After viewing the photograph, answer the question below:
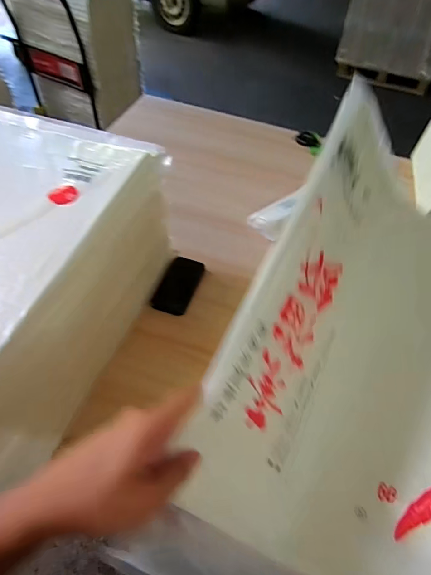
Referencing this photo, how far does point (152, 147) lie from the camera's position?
2.057ft

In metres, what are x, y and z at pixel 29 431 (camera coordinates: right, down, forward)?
(-0.248, 0.195, 0.422)

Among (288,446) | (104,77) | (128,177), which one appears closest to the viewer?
(288,446)

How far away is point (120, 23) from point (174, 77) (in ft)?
1.291

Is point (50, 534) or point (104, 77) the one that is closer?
point (50, 534)

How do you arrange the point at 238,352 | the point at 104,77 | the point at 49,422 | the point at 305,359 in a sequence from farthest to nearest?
the point at 104,77
the point at 49,422
the point at 305,359
the point at 238,352

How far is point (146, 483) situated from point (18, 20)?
2438 mm

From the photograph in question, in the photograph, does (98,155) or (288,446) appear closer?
(288,446)

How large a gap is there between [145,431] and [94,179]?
0.439 m

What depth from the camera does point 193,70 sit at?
2.439 meters

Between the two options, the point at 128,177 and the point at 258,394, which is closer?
the point at 258,394

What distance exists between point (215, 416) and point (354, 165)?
35.9 cm

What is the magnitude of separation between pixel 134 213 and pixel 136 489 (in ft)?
1.532

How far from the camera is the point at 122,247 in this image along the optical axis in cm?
57.5

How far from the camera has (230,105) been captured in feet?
7.635

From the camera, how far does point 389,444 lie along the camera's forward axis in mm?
371

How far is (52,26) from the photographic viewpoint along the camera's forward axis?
1.990 metres

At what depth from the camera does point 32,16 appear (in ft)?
6.506

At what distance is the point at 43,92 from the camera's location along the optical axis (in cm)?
223.8

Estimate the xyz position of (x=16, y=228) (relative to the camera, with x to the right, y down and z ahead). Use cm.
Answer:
(-25.8, -6.7, 47.3)

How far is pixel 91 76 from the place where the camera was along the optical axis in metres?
2.058

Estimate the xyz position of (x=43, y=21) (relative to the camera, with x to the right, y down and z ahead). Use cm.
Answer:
(-82.1, -120.2, 197.5)

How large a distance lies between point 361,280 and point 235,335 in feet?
0.847
